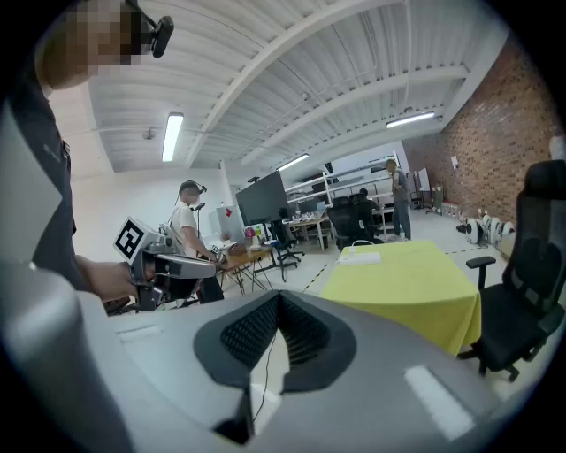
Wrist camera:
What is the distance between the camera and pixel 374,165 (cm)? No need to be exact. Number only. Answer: 290
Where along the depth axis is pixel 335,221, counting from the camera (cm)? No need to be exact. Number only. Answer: 189
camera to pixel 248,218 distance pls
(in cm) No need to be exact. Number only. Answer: 249
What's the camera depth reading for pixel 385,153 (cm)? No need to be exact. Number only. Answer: 428
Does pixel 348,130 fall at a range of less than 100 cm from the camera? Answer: no
